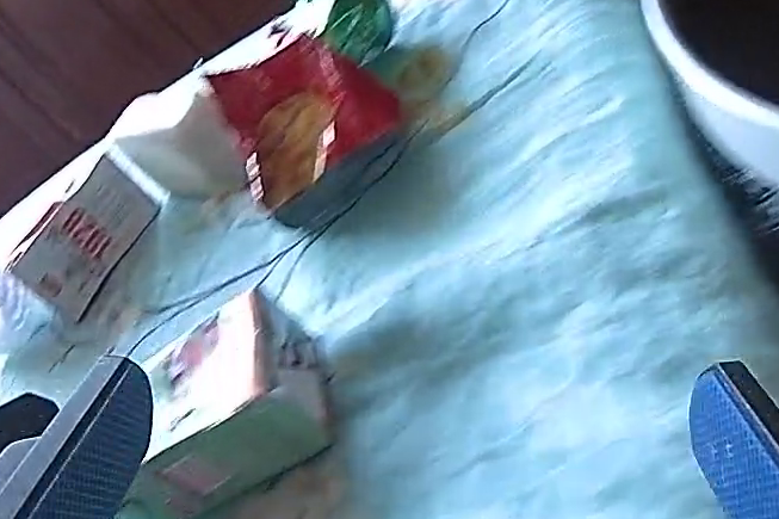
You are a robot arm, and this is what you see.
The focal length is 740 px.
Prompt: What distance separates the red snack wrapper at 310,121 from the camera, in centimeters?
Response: about 26.4 cm

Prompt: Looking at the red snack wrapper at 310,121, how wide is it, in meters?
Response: about 0.061 m

